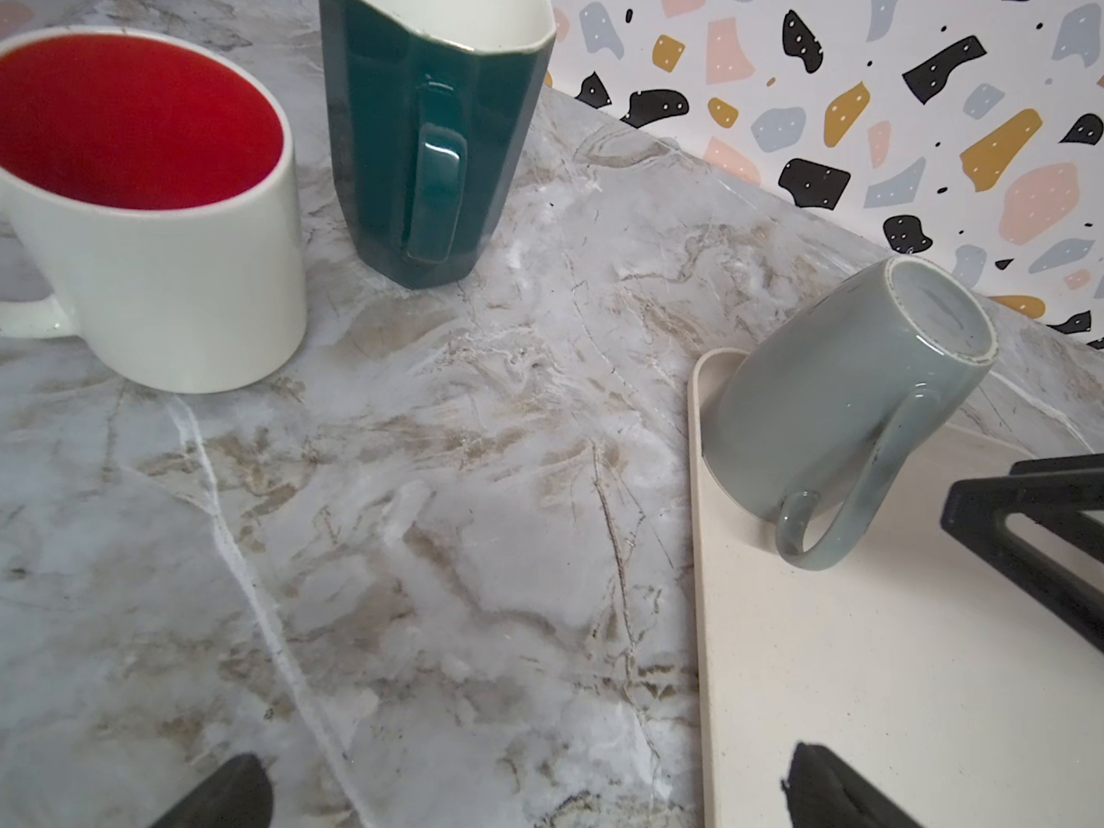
- the mug @ (x=861, y=375) width, estimated: 70 mm
- the mug @ (x=861, y=375) camera depth: 197 mm
